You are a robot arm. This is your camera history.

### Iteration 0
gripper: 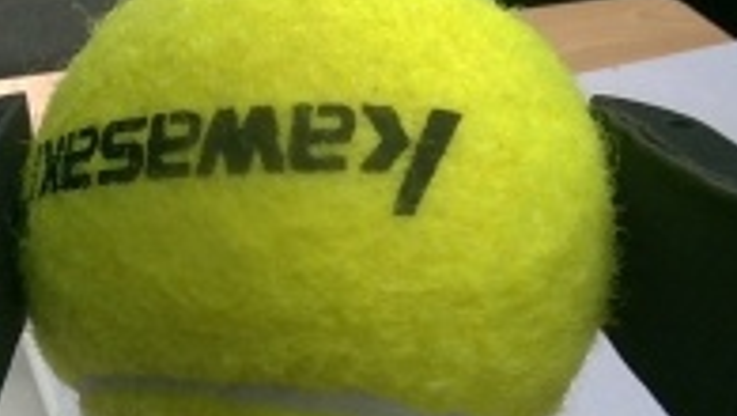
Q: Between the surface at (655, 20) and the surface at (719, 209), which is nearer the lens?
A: surface at (719, 209)
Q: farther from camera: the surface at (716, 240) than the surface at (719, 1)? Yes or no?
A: No
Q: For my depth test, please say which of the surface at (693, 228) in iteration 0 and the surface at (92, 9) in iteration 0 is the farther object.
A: surface at (92, 9) in iteration 0

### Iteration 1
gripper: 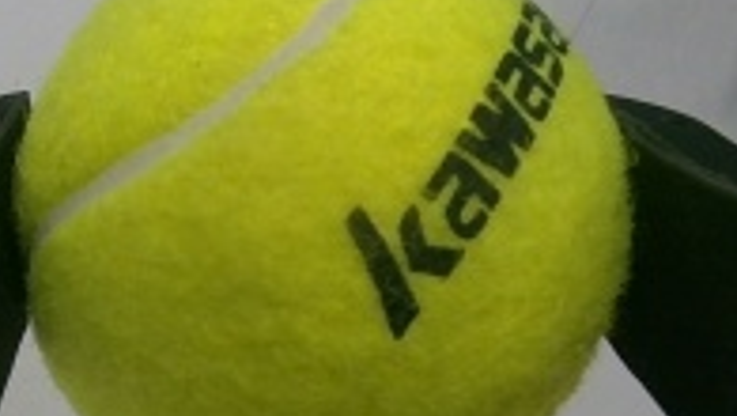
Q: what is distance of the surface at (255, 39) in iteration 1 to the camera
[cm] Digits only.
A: 7.7
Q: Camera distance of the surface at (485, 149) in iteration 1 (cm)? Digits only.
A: 7.9
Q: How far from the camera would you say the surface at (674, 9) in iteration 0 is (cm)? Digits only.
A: 74.8
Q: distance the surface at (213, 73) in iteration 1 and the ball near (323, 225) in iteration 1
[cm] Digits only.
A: 1.8
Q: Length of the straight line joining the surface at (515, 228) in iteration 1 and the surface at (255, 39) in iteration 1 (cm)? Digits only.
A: 3.0
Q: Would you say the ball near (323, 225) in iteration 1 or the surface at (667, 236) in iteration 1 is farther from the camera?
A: surface at (667, 236) in iteration 1
